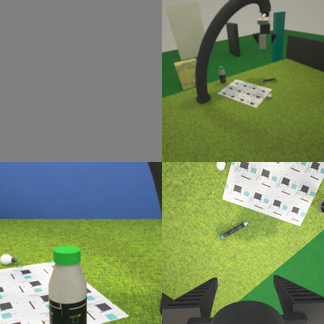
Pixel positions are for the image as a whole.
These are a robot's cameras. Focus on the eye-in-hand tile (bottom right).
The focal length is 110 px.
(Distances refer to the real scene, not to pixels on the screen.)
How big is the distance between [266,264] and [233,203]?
270 mm

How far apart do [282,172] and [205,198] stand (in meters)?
0.264

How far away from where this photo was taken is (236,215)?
39.2 cm

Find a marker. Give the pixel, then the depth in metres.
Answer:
(233,230), 0.393 metres

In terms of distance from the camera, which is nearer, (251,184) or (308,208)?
(251,184)

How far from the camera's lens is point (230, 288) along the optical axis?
487 millimetres

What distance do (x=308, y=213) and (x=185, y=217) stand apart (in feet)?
1.426

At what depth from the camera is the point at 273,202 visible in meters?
0.381

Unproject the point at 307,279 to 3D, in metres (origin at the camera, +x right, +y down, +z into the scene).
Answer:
(0.782, 0.450, 1.334)

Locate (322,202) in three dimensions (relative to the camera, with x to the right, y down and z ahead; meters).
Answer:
(0.270, -0.139, 0.375)

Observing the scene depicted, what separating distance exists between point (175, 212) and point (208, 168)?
184 millimetres

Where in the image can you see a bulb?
(221, 165)

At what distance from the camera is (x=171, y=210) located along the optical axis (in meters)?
0.383

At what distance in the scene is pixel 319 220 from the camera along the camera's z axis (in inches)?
15.90

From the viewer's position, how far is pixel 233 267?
0.456 m

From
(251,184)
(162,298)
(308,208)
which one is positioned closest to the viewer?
(251,184)

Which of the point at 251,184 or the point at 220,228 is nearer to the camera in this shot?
the point at 251,184

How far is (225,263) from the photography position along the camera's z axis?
44.8 cm

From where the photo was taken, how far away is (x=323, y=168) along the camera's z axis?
352 mm
